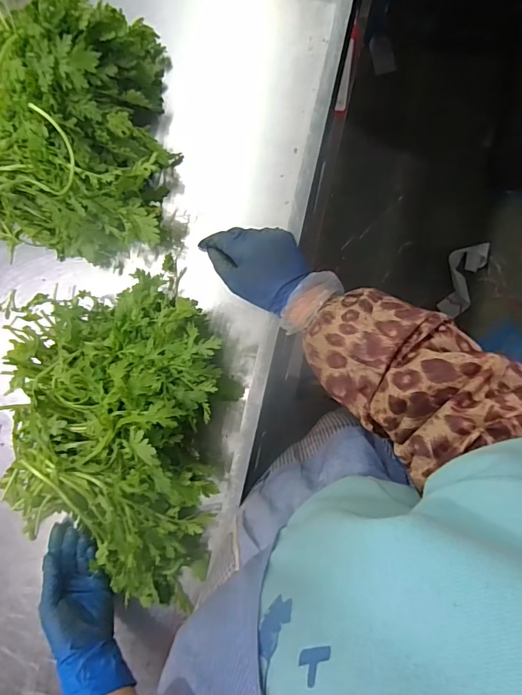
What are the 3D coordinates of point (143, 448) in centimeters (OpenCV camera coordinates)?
(-10.8, 9.2, 39.1)

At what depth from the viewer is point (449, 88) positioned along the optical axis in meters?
1.186

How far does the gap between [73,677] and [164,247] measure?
1.506ft

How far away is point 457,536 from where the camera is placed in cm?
17.2

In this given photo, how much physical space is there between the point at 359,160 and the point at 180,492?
3.783 ft

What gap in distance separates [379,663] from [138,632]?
0.430m

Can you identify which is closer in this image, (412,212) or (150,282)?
(150,282)

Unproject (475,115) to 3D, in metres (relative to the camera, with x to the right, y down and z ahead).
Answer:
(0.598, -0.650, 1.181)

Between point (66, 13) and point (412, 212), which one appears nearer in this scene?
point (66, 13)

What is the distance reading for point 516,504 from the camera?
188mm

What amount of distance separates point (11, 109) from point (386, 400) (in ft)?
1.516

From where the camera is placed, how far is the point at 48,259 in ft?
1.737

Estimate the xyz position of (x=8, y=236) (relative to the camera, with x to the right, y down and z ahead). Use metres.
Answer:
(-0.329, -0.145, 0.534)

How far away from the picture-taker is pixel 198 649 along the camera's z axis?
27.8cm

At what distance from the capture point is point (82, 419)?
49.1 cm

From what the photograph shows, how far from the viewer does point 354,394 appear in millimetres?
384

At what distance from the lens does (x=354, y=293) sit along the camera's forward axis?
404mm

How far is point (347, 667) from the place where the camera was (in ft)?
0.616

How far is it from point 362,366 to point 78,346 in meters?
0.317

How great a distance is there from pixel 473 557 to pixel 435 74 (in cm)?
140.1

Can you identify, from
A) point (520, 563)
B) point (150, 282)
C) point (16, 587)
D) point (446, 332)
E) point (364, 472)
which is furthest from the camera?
point (16, 587)

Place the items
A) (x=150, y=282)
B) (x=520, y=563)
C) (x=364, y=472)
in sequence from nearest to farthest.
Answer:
(x=520, y=563)
(x=364, y=472)
(x=150, y=282)

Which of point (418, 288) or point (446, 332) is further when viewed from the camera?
point (418, 288)
